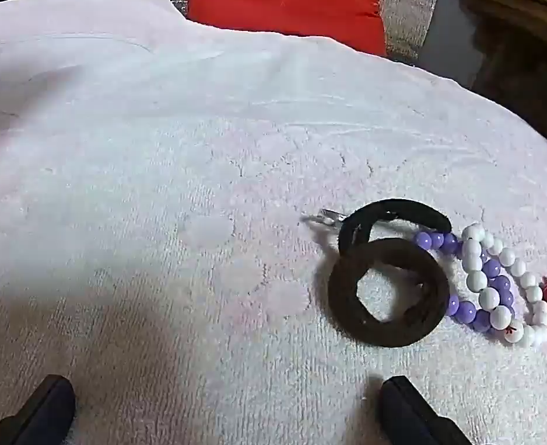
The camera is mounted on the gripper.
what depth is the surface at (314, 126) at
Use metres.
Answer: Roughly 0.247 m.
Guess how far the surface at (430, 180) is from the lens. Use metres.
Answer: It's roughly 0.226 m from the lens.
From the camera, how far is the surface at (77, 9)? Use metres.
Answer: It's 0.374 m away.
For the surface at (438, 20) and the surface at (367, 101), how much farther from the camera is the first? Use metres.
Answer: Close to 0.471 m.
